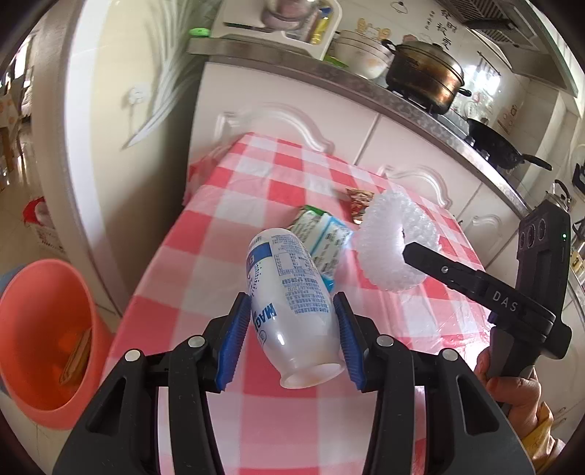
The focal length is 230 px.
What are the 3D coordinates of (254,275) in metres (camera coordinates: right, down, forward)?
(-0.021, 0.018, 0.116)

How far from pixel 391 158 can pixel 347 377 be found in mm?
495

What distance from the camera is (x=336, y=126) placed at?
44.3 cm

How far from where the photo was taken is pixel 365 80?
13.73 inches

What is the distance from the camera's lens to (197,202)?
23.9 centimetres

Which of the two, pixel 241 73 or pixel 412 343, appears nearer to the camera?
pixel 412 343

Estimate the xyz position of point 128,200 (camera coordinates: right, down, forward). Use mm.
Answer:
(-380, -95, 410)

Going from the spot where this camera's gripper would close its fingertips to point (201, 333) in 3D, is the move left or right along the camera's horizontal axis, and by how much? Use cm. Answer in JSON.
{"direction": "left", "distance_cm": 6.8}

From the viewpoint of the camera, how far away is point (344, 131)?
17.74 inches

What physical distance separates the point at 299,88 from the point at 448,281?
44.2 cm

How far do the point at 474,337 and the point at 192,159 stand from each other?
67.4 cm

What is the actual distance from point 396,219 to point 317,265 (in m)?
0.085

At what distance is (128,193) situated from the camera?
0.398 m

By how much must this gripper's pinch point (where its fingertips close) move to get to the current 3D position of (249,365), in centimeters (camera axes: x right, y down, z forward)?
(-3.1, 5.3, 1.0)

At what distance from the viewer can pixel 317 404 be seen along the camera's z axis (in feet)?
0.432

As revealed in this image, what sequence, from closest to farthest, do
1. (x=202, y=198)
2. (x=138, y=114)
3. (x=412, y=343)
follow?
(x=412, y=343) → (x=202, y=198) → (x=138, y=114)

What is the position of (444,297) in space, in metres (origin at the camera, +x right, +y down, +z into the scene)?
(0.215, 0.080, 0.262)

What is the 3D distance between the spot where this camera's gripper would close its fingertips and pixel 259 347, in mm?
56

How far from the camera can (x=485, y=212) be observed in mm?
560

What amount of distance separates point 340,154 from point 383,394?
0.509m

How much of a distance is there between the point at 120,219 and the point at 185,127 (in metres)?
0.337

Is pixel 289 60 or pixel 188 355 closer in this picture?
pixel 188 355

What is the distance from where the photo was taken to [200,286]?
6.78 inches

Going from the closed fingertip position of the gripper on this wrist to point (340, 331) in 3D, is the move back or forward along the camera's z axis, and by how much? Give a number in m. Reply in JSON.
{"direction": "back", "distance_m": 0.033}

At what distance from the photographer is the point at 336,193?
35.9 centimetres

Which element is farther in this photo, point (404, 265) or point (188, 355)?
point (404, 265)

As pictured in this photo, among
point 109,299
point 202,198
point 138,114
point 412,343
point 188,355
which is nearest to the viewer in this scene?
point 188,355
